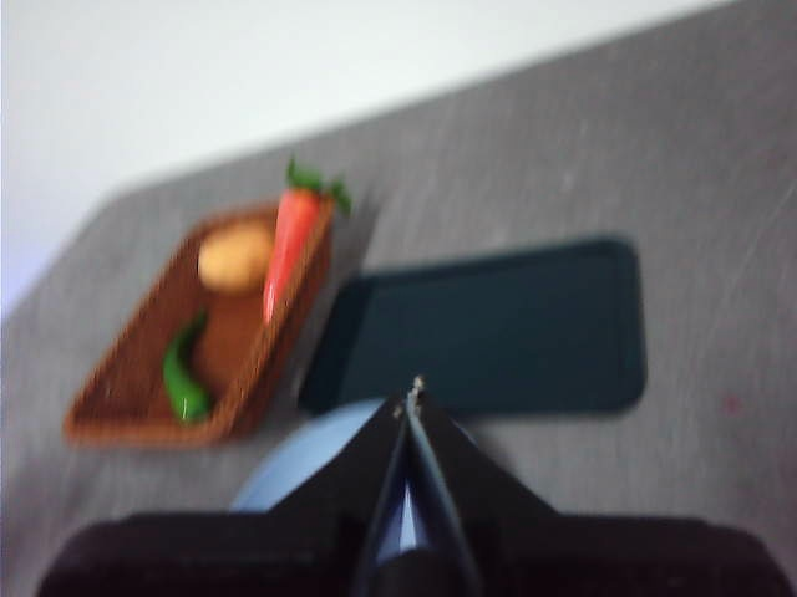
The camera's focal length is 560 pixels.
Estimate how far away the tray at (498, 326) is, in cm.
46.9
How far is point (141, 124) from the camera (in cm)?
87.3
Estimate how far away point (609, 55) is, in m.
0.62
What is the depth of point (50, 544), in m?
0.48
